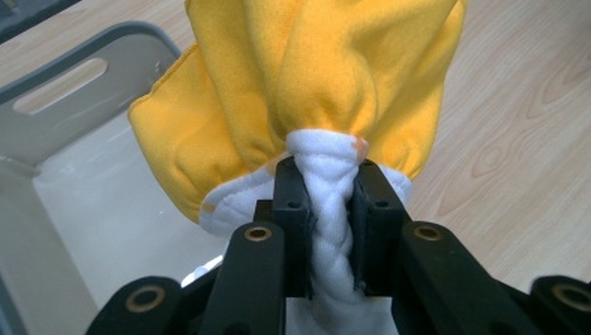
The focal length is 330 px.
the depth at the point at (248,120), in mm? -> The camera is separated from the point at (248,120) by 116 mm.
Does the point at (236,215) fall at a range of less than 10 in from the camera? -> Yes.
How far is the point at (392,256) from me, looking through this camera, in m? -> From the viewpoint of this photo, the point at (392,256) is 0.081 m away.
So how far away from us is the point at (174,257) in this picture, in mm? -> From where the picture was taken, the point at (174,257) is about 298 mm away.
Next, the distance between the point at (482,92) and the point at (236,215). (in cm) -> The vector from the point at (482,92) to the point at (236,215) has a length of 34.2 cm.
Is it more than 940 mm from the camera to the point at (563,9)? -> No.
